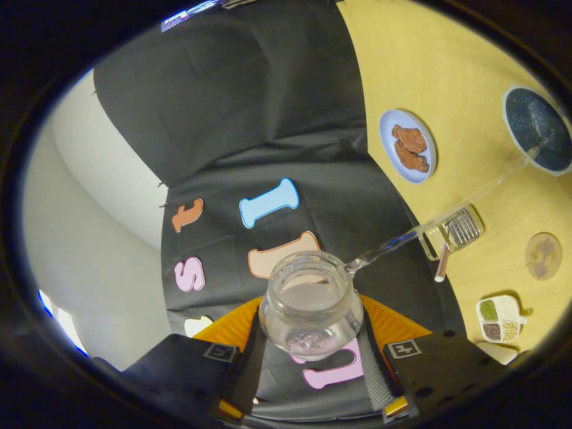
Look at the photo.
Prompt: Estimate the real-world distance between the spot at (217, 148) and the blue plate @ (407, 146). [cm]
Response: roughly 121.7 centimeters

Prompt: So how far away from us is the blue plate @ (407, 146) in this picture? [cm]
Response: roughly 38.7 centimeters

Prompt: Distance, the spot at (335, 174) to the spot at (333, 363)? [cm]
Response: roughly 87.1 centimeters

